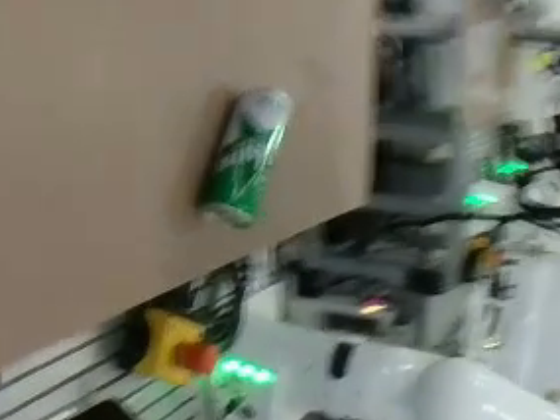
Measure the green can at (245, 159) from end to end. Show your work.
True size ≈ 13.2 cm
Endpoints: (226, 220), (267, 91)
Size in the image = √((267 − 226)² + (220 − 91)²) = 135 px
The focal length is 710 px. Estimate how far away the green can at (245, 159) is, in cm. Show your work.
Depth = focal length × true size / size in the image = 710 × 13.2 / 135 = 69.4 cm
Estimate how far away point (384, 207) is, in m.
2.65
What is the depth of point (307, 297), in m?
3.25
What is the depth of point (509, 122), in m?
3.18
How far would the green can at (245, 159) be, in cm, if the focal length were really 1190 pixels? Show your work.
Depth = focal length × true size / size in the image = 1190 × 13.2 / 135 = 116.4 cm
